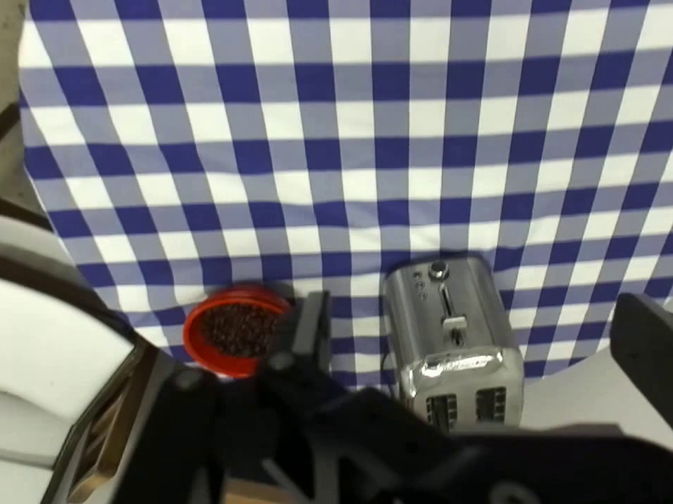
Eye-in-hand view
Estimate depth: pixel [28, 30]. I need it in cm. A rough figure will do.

About 52 cm

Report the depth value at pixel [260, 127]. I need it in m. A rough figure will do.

About 0.59 m

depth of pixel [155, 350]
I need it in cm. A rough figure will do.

About 108 cm

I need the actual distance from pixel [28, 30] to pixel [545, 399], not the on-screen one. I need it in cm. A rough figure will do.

About 98 cm

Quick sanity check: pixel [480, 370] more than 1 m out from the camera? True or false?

False

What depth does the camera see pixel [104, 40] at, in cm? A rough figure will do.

About 53 cm

